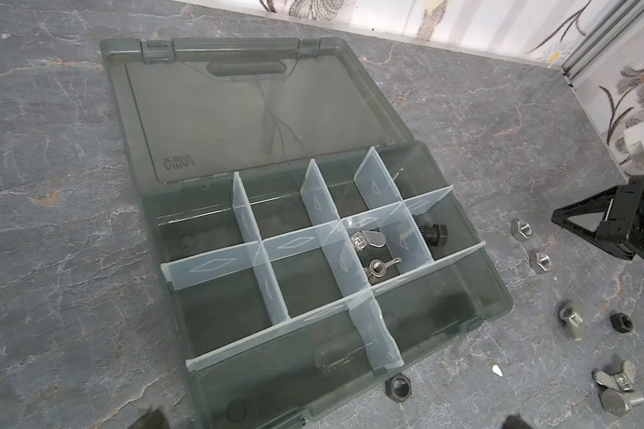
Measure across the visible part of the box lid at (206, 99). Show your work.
True span ≈ 30.3 cm
Opposite edges: (119, 117), (364, 69)
Span in the image = √((364 - 119)² + (117 - 69)²) = 250 px
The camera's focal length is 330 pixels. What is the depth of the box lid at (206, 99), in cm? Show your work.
Distance = focal length × true span / span in the image = 330 × 30.3 / 250 = 40.0 cm
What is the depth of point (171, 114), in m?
0.343
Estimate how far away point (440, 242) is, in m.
0.369
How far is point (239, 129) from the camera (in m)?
0.367
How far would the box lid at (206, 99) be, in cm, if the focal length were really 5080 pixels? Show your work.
Distance = focal length × true span / span in the image = 5080 × 30.3 / 250 = 615.7 cm
